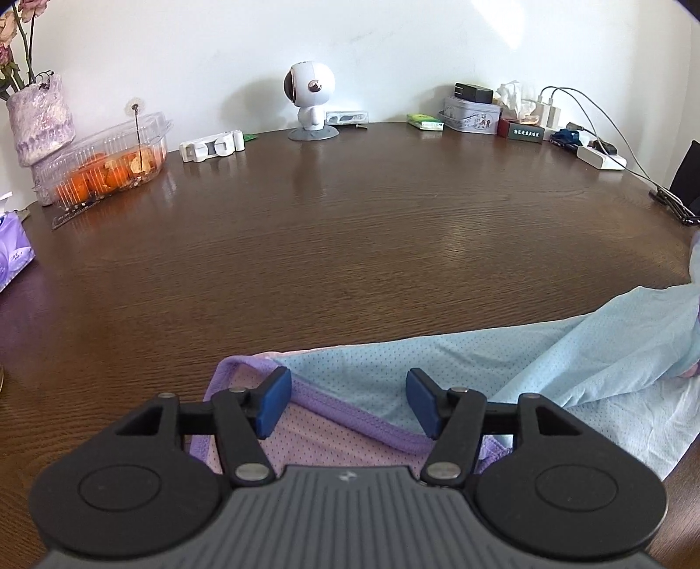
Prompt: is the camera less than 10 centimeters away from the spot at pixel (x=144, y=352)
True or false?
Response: False.

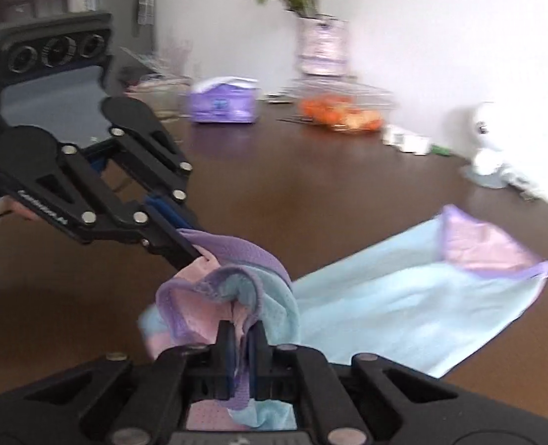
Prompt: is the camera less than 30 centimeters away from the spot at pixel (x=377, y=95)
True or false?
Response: False.

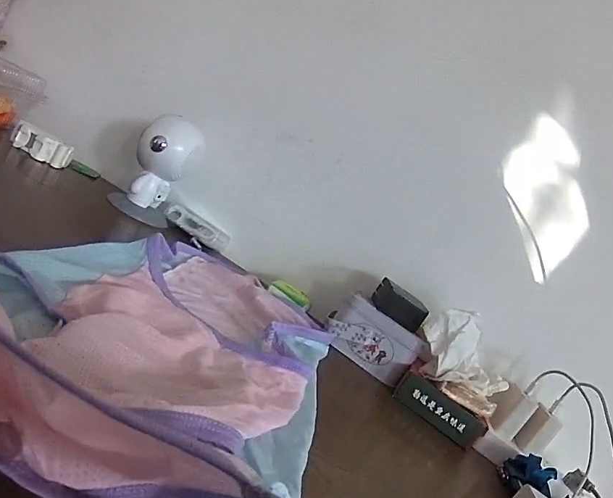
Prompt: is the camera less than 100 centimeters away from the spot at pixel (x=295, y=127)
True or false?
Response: True.

